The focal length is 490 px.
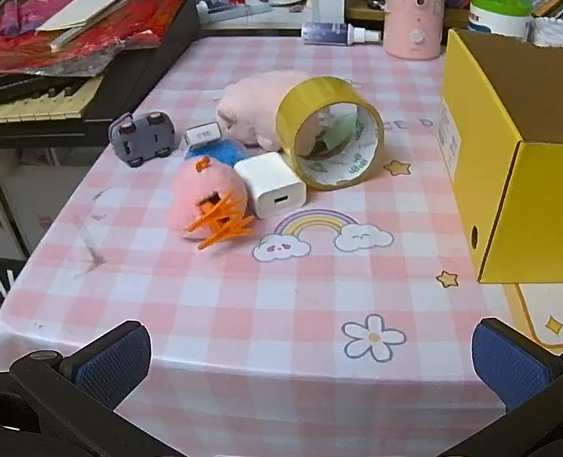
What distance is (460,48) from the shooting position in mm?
389

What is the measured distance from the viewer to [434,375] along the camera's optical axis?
28.3 cm

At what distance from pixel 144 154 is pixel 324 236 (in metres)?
0.203

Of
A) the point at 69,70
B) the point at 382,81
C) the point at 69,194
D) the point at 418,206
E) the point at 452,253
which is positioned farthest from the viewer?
the point at 69,194

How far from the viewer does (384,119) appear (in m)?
0.528

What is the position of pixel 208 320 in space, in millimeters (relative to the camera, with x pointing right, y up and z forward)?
(-49, -62, 324)

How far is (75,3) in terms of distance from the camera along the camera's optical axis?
70.9cm

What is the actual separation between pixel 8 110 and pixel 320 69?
16.62 inches

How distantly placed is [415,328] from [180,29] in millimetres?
591

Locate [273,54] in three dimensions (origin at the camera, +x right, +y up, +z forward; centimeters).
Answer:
(-1.3, 25.0, 68.5)

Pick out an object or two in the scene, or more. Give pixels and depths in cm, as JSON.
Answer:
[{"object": "pink checked tablecloth", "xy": [246, 311], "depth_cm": 32.9}]

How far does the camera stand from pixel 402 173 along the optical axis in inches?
17.60

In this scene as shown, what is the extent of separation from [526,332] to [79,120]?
1.681ft

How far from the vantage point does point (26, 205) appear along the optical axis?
3.791 ft

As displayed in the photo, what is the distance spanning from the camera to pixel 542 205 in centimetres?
28.6

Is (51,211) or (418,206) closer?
(418,206)

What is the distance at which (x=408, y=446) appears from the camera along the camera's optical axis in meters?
0.311

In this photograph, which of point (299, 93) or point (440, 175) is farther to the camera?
point (440, 175)
